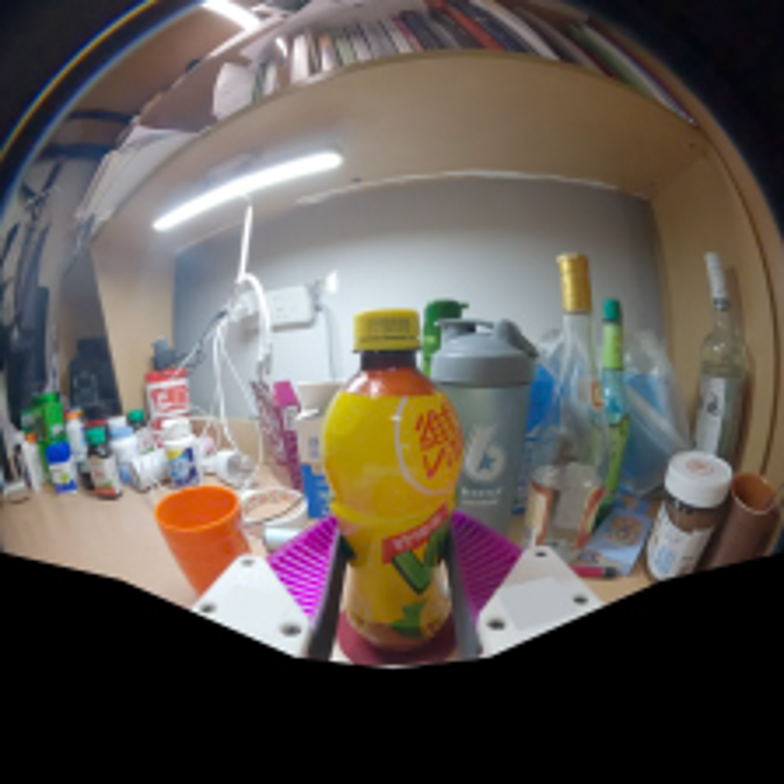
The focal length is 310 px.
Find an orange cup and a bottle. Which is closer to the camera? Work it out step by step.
Orange cup: at (218, 540), depth ≈ 16.8 cm
Bottle: at (393, 442), depth ≈ 9.1 cm
Depths: 9.1 < 16.8
Closer to the camera: bottle
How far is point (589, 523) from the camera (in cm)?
21.0
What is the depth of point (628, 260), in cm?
44.9
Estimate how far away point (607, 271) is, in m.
0.466
